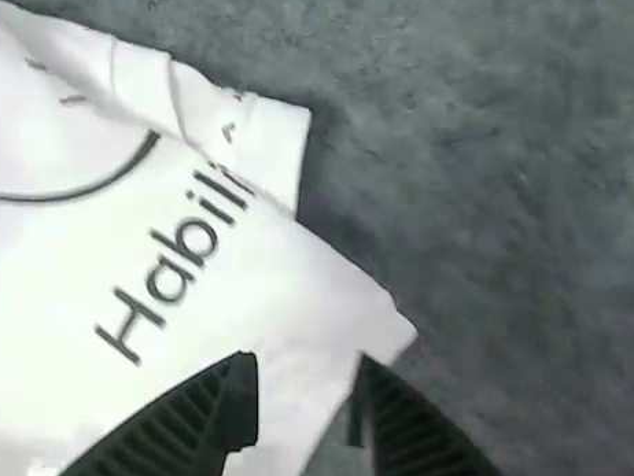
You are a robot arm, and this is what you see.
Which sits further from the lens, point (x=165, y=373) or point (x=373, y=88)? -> point (x=373, y=88)
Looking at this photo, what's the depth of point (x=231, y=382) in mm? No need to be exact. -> 121
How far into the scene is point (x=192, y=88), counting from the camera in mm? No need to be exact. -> 206
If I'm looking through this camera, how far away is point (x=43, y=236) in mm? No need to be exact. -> 195
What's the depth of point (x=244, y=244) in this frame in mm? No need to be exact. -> 199
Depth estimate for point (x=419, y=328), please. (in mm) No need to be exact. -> 221
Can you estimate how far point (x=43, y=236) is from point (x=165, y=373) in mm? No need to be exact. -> 59
